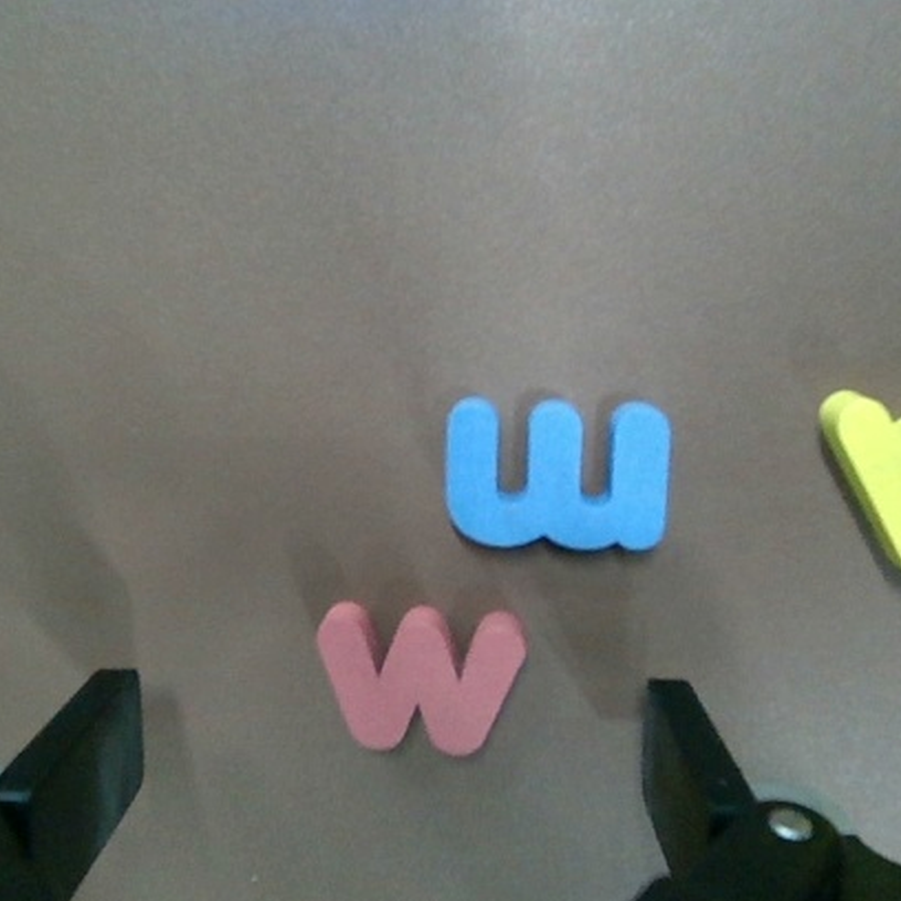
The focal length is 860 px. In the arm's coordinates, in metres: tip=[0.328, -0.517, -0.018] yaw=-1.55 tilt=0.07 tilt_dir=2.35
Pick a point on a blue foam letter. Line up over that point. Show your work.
Blue foam letter: pixel (553, 509)
Spot straight below the gripper: (394, 719)
Offset right in the image ≈ 0.029 m
Offset up in the image ≈ 0.046 m
Image right, in the arm's axes = (cos(yaw), sin(yaw)) = (cos(-1.55), sin(-1.55)) = (0.021, -1.000)
Image up, in the arm's axes = (-sin(yaw), cos(yaw)) = (1.000, 0.021)
Move = offset right × image right + offset up × image up = 0.029 × (0.021, -1.000) + 0.046 × (1.000, 0.021) = (0.047, -0.028) m
New position = tip + move = (0.328, -0.517) + (0.047, -0.028) = (0.375, -0.545) m
Distance to move = √(0.047² + (-0.028)²) = 0.055 m
Lined up before moving (within 0.02 m)? 0.055 ≥ 0.02, so no
